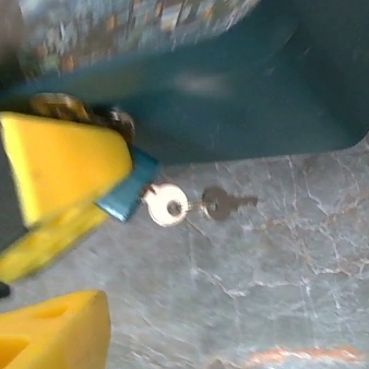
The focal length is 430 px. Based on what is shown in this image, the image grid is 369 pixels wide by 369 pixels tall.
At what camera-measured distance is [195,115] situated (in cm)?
14.0

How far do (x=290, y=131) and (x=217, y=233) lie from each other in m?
0.08

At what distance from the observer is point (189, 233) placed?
0.23 m

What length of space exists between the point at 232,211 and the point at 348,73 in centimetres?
9.8

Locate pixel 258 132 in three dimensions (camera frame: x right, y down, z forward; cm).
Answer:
(2.6, -1.8, 14.9)

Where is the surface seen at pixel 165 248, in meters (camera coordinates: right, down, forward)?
(-0.010, 0.034, 0.237)

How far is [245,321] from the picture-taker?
0.20 m

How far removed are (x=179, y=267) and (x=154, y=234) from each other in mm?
25

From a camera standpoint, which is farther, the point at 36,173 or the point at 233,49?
the point at 36,173

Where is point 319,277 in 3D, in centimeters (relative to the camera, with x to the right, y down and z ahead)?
(5.7, 3.9, 17.6)

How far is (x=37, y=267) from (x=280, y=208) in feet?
0.34

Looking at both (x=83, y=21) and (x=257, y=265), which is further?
(x=257, y=265)

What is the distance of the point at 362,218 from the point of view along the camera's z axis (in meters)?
0.17

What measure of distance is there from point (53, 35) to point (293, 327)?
0.486 ft

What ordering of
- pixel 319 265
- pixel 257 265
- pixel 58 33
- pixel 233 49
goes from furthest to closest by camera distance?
pixel 257 265
pixel 319 265
pixel 58 33
pixel 233 49

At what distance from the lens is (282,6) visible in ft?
0.31

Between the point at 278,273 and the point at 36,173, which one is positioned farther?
the point at 278,273

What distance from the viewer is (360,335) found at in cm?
16.3

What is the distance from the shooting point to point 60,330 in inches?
3.09

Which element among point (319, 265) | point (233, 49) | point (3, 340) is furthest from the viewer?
point (319, 265)

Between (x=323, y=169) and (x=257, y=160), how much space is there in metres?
0.04

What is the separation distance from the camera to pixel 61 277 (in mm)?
298

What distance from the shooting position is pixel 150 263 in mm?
244
